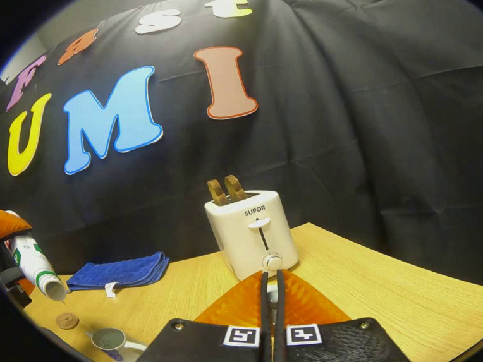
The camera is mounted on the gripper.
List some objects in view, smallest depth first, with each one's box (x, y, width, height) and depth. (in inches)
1. white toaster: [204, 190, 94, 90], 11.7 in
2. orange letter: [194, 47, 64, 72], 21.3 in

